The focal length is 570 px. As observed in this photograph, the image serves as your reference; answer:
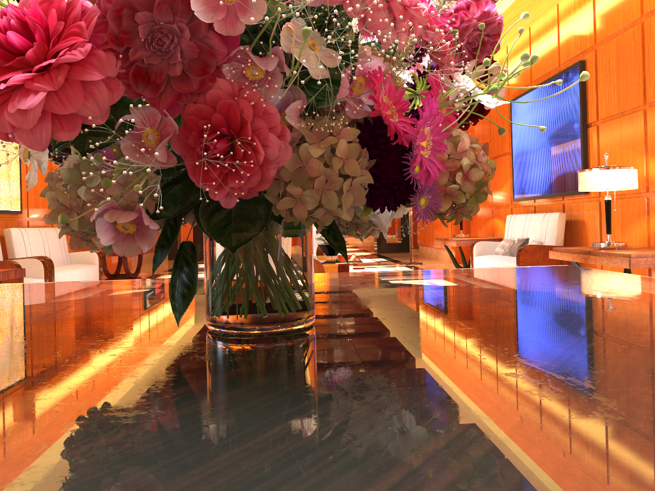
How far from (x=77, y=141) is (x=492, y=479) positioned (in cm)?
44

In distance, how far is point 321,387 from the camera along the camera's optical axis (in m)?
0.45

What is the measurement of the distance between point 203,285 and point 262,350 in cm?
72

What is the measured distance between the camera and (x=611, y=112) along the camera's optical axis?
5.68m

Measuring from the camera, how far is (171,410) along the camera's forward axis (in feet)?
1.33

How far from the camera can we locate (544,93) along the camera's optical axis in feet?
23.2

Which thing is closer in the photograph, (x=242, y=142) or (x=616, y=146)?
(x=242, y=142)

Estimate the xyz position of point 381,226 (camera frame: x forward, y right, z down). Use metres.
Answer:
(0.71, 0.07, 0.00)

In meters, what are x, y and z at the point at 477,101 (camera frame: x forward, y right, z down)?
(0.59, 0.16, -0.13)

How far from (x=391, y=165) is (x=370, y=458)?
0.35m

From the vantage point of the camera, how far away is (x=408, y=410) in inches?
15.4

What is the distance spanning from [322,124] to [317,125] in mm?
10

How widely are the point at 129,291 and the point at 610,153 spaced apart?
5.65 m

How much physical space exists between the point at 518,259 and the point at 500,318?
5.82 metres

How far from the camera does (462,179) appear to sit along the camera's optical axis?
2.12ft

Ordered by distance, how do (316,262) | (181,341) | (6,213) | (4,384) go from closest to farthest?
(4,384)
(181,341)
(316,262)
(6,213)

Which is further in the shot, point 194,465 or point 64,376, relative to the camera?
point 64,376

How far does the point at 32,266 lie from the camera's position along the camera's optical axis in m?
6.32

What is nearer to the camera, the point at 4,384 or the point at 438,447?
the point at 438,447

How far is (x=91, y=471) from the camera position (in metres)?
0.31

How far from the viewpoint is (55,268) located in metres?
7.41

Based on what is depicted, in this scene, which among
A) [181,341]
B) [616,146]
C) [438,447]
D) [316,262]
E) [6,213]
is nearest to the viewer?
[438,447]

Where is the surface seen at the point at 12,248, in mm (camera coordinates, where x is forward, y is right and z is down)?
(6864, -3815, 309)
